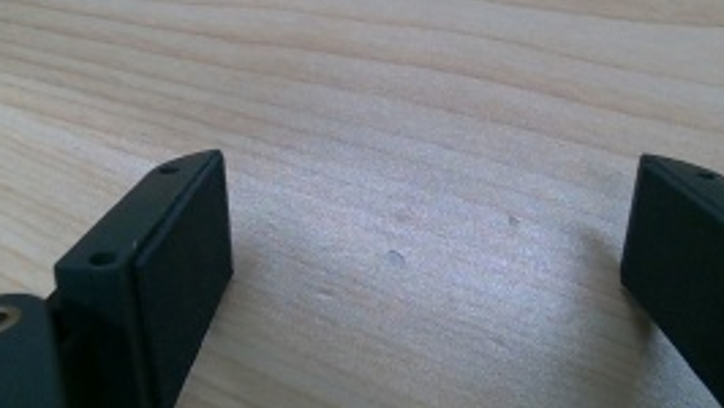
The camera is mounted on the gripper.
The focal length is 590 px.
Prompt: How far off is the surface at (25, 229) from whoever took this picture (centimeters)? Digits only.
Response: 10.9

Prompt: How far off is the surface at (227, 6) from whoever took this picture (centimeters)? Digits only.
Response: 13.1

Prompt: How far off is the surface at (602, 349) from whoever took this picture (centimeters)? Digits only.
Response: 9.7

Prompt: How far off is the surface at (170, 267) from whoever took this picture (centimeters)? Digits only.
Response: 7.1

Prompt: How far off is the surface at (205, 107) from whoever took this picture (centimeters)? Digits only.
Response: 12.0

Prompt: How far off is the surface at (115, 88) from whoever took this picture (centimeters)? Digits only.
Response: 12.2

